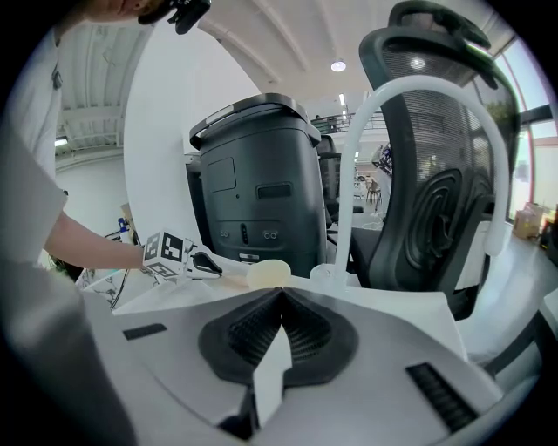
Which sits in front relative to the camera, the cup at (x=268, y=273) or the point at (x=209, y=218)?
the cup at (x=268, y=273)
